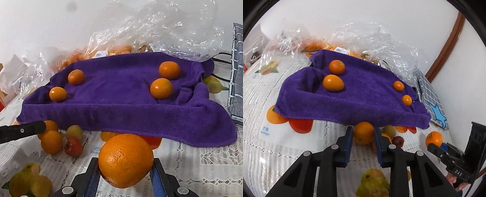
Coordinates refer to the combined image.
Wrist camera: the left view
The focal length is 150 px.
- Where along the depth axis is the tablecloth at (232,177), counting from the camera?
- 4.0 inches.
- What's the z-distance of point (113,58) from the camera?
- 14.7 inches.
- distance from camera to point (223,140)?
- 5.3 inches.
